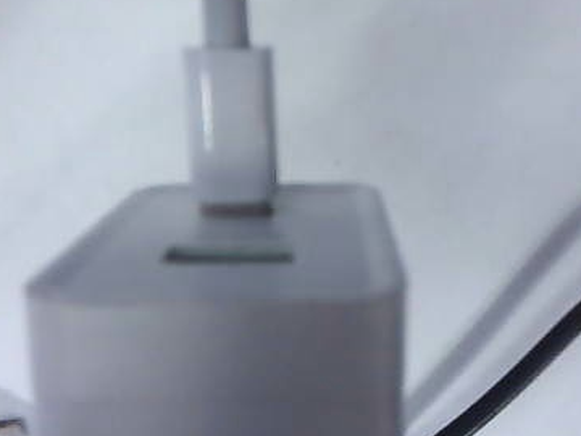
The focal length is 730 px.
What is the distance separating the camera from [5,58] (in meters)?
0.186

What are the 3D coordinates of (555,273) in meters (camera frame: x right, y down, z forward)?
(0.086, 0.018, 0.235)

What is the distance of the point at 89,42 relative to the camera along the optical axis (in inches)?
7.45

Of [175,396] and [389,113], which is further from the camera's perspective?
[389,113]

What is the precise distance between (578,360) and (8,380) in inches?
6.95

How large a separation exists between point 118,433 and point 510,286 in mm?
185

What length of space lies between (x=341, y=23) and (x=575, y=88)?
77mm

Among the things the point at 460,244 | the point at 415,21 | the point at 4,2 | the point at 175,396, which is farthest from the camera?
the point at 460,244

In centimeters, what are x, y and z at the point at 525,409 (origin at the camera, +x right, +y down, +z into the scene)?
(7.8, 6.3, 24.7)

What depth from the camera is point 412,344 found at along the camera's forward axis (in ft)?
0.760

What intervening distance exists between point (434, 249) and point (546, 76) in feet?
0.205

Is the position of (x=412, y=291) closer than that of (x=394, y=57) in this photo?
No

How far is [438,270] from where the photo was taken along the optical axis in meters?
0.227

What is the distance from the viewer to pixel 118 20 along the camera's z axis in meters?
0.189

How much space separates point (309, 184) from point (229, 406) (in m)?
0.145

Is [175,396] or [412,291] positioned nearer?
[175,396]

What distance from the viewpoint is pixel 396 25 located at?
0.204 metres

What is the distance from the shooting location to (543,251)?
23.2 cm

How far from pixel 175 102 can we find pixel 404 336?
99 millimetres

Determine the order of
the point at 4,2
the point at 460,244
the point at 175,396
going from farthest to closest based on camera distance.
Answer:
the point at 460,244 > the point at 4,2 > the point at 175,396

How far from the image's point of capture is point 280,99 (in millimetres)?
203

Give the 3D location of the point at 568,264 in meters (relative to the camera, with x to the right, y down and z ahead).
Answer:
(0.090, 0.015, 0.235)

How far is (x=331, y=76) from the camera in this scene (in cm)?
20.4
